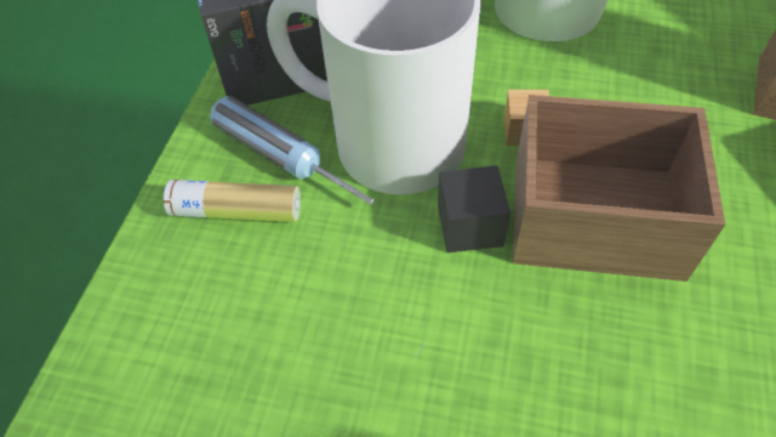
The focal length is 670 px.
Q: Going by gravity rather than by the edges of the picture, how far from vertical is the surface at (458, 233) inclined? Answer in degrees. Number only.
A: 0
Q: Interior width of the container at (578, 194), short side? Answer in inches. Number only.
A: 2.3
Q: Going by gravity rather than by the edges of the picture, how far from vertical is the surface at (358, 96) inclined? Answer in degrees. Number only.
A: 0
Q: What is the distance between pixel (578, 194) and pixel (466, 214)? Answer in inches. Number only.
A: 2.8
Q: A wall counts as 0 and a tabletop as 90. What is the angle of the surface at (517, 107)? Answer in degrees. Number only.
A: 89
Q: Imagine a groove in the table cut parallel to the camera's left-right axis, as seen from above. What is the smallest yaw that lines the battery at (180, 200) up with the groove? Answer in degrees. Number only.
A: 5
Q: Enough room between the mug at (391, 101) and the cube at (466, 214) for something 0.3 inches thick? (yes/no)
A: yes
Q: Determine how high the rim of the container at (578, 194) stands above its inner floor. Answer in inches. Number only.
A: 1.7
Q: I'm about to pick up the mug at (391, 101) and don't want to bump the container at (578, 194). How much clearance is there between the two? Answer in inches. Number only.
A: 1.1
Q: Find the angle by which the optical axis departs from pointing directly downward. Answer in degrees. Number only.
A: 35
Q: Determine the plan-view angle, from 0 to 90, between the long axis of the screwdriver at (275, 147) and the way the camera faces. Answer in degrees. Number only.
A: 50
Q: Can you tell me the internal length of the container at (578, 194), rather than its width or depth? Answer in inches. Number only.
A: 2.9
